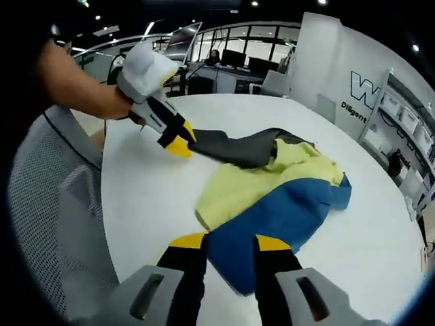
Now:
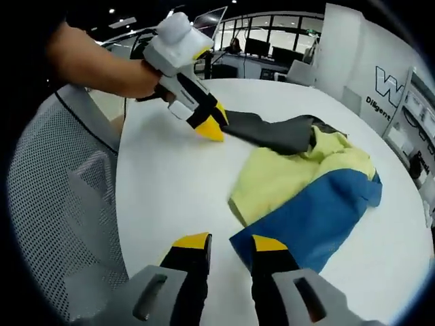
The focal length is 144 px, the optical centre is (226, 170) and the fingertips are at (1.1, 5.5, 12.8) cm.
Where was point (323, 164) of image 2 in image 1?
[282, 175]
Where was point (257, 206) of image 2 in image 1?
[219, 215]
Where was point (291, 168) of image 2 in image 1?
[252, 180]
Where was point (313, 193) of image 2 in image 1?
[269, 201]
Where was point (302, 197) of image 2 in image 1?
[259, 206]
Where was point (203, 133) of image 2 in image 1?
[173, 151]
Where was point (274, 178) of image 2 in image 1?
[234, 190]
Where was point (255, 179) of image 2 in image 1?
[217, 191]
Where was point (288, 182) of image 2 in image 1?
[247, 193]
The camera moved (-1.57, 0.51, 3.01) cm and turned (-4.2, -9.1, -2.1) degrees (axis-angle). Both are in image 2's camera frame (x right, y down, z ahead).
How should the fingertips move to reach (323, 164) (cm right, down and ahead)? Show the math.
In image 1: (282, 175)
Lens distortion: too large to triangulate
Estimated depth: about 16.9 cm
Right of the camera: about 13.8 cm
Down from the camera: about -0.8 cm
Offset = (right, down, depth) - fingertips = (13.8, -0.8, 16.9) - (1.1, 5.5, 12.8) = (12.7, -6.3, 4.1) cm
Between the fingers? no
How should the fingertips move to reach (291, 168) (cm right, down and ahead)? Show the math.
In image 1: (252, 180)
Lens distortion: too large to triangulate
Estimated depth: about 18.6 cm
Right of the camera: about 9.2 cm
Down from the camera: about -0.2 cm
Offset = (right, down, depth) - fingertips = (9.2, -0.2, 18.6) - (1.1, 5.5, 12.8) = (8.1, -5.7, 5.8) cm
Between the fingers? no
